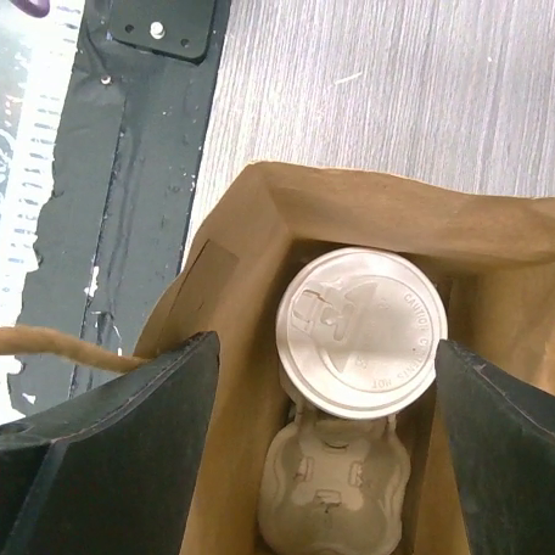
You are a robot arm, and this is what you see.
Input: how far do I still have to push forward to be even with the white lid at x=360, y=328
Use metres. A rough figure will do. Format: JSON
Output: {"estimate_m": 0.06}
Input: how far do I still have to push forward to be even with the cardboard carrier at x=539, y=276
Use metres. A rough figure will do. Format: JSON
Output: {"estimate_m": 0.04}
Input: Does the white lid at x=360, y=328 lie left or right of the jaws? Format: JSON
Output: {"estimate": "right"}
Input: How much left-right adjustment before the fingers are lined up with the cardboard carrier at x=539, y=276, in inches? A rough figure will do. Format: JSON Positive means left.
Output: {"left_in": -3}
